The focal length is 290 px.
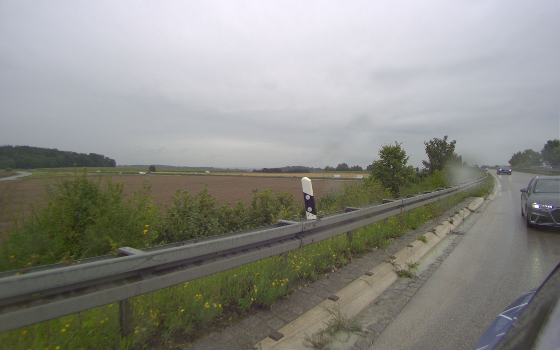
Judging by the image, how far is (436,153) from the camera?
3311 centimetres

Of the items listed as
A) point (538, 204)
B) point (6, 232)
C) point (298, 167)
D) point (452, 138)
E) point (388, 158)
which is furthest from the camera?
point (452, 138)

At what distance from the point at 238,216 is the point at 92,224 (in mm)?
5174

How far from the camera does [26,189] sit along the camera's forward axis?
4.85 m

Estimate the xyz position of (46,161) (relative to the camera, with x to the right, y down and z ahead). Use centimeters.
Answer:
(-380, -16, 478)

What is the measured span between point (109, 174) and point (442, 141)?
36750 millimetres

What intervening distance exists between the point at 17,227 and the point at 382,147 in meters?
22.5

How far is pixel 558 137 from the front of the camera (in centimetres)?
6781

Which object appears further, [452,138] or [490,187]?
[452,138]

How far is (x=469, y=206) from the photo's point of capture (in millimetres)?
11428

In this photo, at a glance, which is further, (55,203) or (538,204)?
(538,204)

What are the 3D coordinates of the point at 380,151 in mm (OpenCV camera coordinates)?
(8339, -1559, 23205)

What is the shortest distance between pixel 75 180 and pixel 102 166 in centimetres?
48

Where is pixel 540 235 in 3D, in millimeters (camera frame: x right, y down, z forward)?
(6295, 1467, 6894)

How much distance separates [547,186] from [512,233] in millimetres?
3802

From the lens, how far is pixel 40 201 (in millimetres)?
4923

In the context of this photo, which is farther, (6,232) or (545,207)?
(545,207)

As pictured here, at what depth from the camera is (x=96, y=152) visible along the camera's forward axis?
516cm

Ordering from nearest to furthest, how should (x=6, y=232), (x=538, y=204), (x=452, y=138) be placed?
(x=6, y=232) → (x=538, y=204) → (x=452, y=138)

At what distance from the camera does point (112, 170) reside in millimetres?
5520

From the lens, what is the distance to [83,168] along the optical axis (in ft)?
16.5

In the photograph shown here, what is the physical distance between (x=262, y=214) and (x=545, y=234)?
7.51 meters

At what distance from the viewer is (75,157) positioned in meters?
4.99
